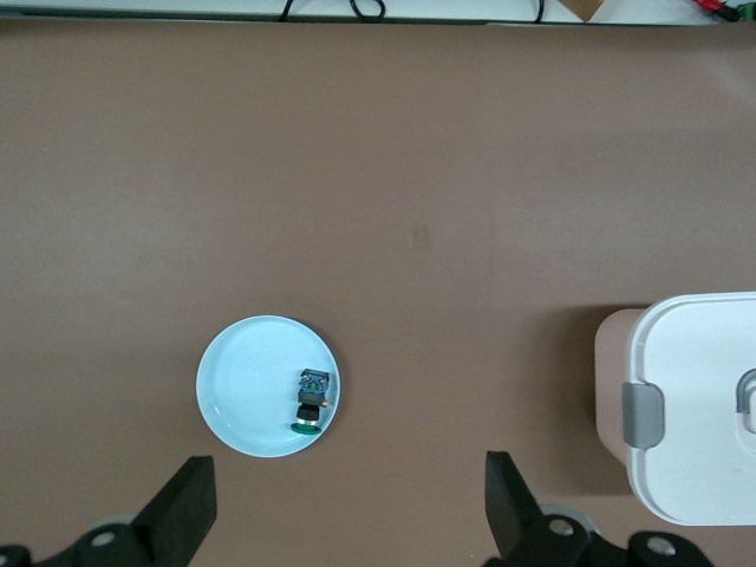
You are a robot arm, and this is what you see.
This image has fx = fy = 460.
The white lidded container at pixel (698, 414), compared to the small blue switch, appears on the right side in the image.
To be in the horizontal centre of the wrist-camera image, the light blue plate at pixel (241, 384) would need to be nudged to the right.
